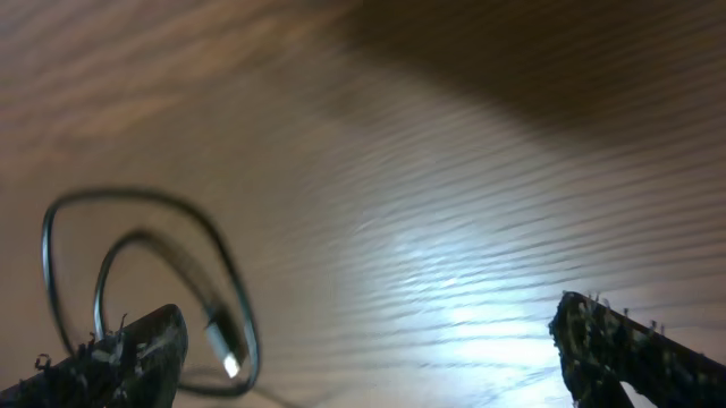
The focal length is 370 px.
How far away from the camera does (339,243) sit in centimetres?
18.4

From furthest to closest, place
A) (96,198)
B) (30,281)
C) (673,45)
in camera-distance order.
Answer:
(30,281) → (96,198) → (673,45)

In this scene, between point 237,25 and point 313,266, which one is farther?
point 313,266

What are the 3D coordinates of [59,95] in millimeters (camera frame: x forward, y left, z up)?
(211, 174, 62)

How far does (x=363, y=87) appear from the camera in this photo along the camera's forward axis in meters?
0.161

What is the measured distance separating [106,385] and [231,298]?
0.148m

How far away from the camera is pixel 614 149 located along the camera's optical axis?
140mm

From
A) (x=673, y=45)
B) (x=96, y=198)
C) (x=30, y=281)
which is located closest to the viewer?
(x=673, y=45)

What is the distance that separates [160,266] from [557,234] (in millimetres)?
218

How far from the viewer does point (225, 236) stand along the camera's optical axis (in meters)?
0.203

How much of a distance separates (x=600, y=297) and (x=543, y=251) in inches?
1.21

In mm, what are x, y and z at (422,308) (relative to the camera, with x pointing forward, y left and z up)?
(181, -31, -52)

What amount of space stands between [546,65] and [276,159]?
12.4 centimetres

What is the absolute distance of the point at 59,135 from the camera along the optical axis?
0.219 meters

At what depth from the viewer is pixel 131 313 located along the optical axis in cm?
24.3

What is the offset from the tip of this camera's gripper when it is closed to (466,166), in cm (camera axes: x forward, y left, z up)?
(6.2, -4.6, 5.0)

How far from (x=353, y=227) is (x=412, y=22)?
94 millimetres

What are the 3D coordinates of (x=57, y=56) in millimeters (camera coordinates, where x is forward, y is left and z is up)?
(204, 169, 82)

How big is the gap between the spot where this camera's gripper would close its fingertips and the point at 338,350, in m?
0.118

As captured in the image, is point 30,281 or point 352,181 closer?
point 352,181

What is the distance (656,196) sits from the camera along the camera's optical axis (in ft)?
0.458

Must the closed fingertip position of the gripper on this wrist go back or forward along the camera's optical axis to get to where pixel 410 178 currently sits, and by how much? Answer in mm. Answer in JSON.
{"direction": "forward", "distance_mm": 70}

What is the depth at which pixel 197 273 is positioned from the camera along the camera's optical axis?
0.710 ft

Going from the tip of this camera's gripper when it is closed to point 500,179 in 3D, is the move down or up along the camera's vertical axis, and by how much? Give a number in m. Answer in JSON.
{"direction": "up", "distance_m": 0.044}

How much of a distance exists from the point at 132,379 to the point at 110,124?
0.584ft

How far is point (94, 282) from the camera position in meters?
0.245

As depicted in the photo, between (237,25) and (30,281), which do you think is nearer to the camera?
(237,25)
